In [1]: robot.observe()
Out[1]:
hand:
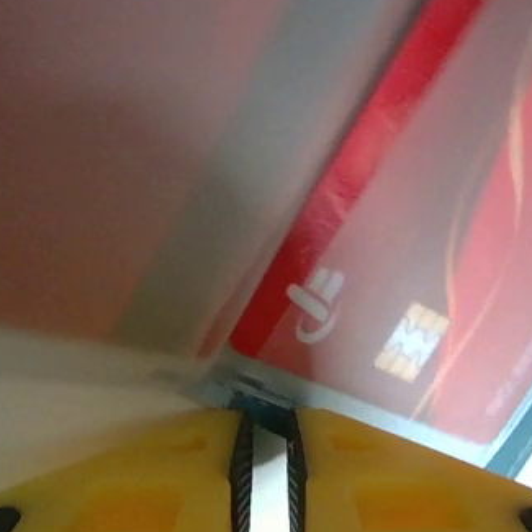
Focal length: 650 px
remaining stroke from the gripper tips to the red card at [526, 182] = 13mm.
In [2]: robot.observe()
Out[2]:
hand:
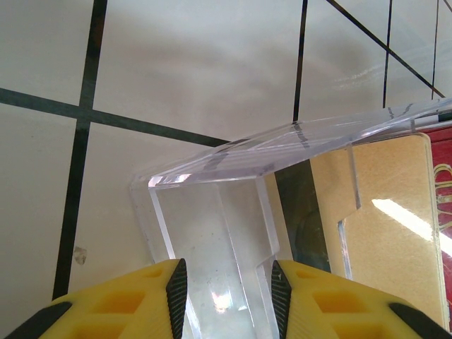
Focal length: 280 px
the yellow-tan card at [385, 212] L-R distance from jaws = Right by 55mm.
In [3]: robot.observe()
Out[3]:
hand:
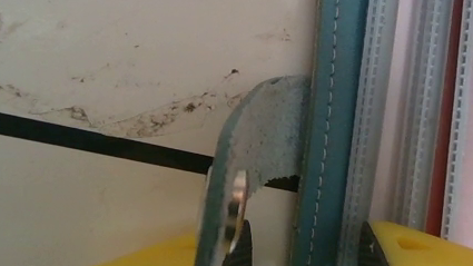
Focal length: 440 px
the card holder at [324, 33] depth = 90mm.
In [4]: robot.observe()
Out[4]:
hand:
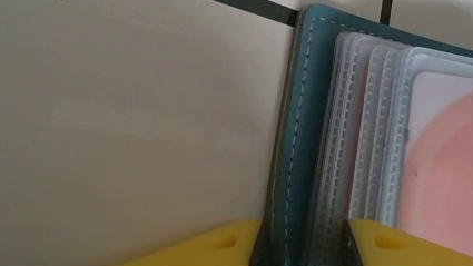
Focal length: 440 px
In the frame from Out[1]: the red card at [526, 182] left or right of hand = Right.
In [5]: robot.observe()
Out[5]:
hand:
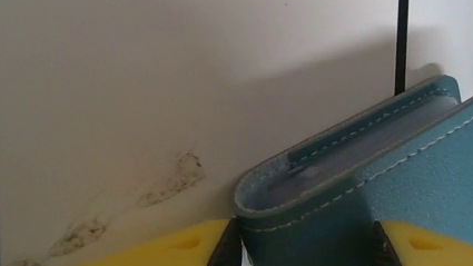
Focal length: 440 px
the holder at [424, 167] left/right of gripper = Right.
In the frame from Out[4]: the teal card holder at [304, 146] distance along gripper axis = 13mm.
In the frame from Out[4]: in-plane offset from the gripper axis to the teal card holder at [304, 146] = Left by 0mm, up by 16mm.
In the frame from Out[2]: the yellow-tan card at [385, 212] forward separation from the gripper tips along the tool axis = 12mm.
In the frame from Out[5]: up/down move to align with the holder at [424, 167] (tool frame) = Up by 11mm.
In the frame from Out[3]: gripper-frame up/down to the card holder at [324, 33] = Up by 41mm.
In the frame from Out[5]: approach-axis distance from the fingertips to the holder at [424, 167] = 11mm.
